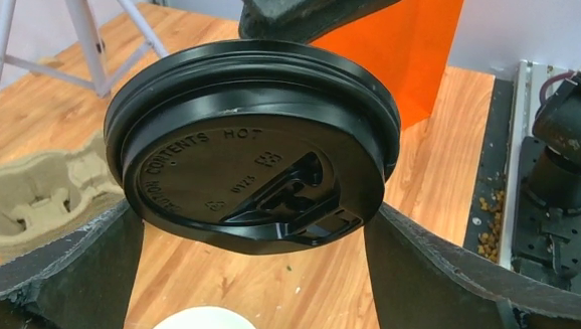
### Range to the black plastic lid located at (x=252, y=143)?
About 110mm

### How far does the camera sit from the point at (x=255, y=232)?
About 149mm

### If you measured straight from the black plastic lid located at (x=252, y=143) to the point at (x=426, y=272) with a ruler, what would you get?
About 50mm

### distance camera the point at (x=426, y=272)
About 97mm

